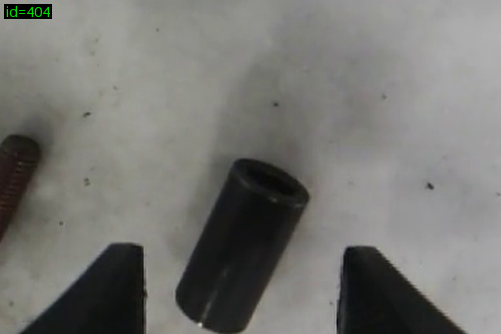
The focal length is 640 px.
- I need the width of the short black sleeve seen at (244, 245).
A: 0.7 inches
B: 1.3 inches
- A
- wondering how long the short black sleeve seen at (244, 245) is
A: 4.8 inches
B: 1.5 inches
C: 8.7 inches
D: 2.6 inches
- B
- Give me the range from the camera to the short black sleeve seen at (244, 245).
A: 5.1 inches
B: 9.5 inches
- A
